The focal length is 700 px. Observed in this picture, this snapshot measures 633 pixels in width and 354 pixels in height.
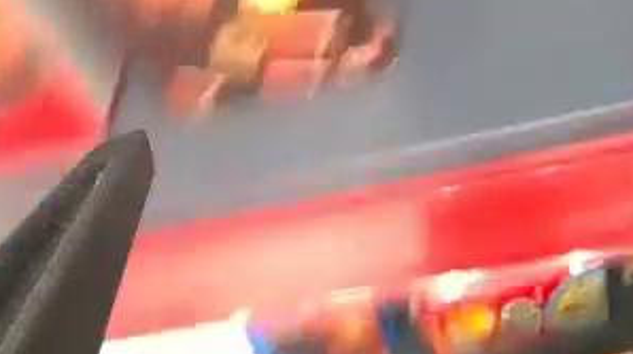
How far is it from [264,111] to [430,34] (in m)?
0.064

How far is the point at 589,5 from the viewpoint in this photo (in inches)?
9.05

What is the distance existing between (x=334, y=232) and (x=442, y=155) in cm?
4.3

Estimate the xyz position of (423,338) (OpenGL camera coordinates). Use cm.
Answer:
(9.0, -13.5, -57.0)

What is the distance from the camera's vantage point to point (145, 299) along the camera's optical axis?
0.249 meters

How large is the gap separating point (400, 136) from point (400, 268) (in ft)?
0.143

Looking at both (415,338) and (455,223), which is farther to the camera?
(415,338)

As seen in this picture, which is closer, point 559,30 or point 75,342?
point 75,342

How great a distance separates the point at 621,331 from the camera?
0.520m

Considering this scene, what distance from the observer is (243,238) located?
0.230m

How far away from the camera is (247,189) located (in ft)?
0.738

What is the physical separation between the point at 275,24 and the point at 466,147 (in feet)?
0.245

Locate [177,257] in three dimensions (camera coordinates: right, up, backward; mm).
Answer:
(-47, -28, -239)

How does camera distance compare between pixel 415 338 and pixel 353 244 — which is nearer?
pixel 353 244

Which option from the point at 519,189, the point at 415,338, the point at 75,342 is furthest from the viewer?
the point at 415,338

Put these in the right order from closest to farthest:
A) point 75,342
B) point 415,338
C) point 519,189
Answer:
1. point 75,342
2. point 519,189
3. point 415,338

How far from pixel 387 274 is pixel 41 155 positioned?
0.457 feet

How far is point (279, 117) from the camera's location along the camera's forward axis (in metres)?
0.241

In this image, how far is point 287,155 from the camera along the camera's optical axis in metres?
0.228

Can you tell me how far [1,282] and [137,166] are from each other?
3.5 centimetres

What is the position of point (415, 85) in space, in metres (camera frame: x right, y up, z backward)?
(0.033, 0.031, -0.232)

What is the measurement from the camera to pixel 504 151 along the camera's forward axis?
20.8cm

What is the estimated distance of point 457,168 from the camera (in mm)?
212
